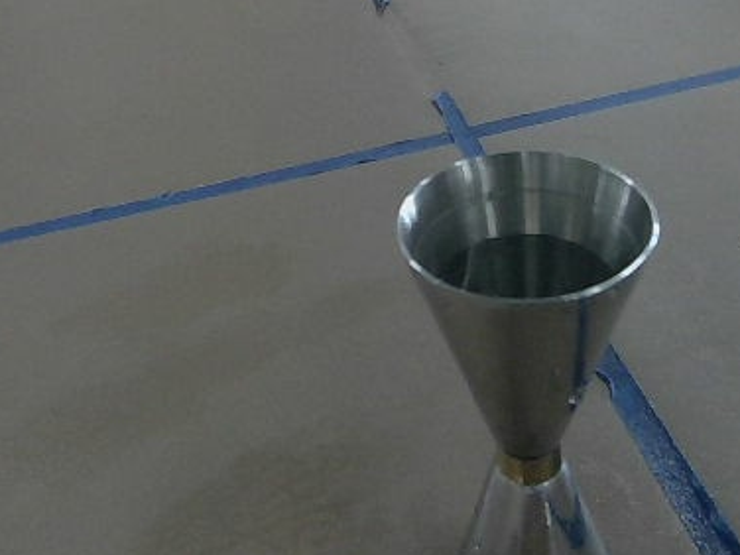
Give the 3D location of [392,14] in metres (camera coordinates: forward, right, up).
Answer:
(0.521, 0.013, 0.152)

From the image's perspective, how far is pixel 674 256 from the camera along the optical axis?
33.0 cm

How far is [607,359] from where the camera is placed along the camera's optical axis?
29.6 centimetres

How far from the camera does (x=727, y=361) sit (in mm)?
289

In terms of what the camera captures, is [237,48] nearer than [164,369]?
No

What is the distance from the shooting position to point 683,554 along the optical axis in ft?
0.79

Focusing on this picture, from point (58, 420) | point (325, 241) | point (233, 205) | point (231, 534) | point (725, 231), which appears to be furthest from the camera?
point (233, 205)

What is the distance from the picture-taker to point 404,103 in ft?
1.44

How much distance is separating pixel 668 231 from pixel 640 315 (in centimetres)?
4.8

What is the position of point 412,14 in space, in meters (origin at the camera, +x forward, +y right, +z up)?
(0.518, 0.024, 0.151)

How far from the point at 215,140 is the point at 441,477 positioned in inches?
8.88

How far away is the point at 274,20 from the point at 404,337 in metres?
0.29

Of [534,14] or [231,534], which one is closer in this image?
[231,534]

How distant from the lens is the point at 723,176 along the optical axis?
1.194 ft

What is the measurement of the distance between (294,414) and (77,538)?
72mm

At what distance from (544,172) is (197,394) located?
0.550ft

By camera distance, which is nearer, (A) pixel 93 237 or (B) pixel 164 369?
(B) pixel 164 369

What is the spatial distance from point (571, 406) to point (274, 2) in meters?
0.43

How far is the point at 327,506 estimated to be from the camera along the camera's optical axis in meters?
0.27

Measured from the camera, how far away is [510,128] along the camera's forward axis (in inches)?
16.18

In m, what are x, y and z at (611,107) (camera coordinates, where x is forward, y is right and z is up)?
(0.414, 0.111, 0.078)

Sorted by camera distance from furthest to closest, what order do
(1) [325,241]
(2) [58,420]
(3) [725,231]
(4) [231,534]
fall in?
(1) [325,241] → (3) [725,231] → (2) [58,420] → (4) [231,534]

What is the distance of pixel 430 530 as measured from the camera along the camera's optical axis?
0.843 feet
